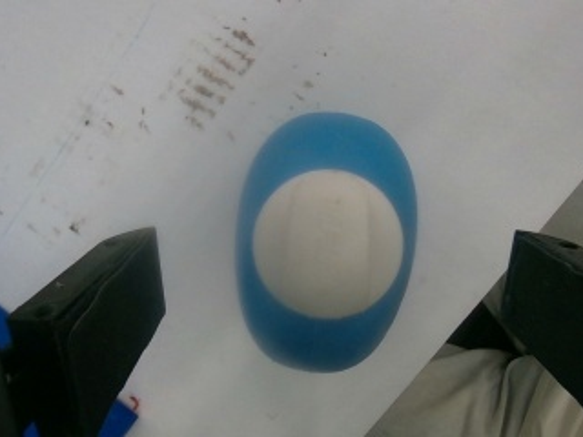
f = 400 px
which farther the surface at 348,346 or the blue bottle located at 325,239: the surface at 348,346
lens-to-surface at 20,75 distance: 279 mm
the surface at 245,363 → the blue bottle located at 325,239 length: 231 mm
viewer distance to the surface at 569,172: 261 mm
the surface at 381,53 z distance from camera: 263 mm
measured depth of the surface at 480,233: 268 mm
